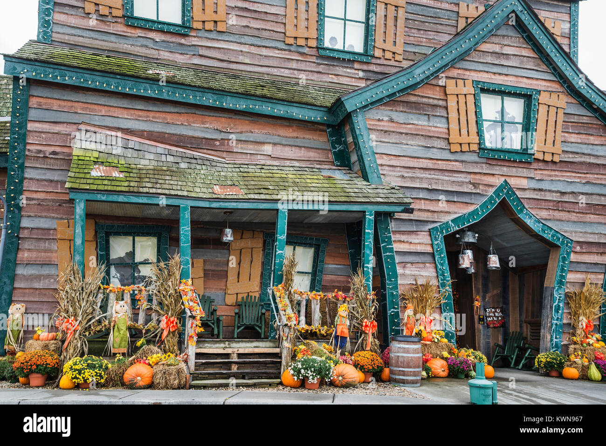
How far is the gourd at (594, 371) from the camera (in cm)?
1046.9
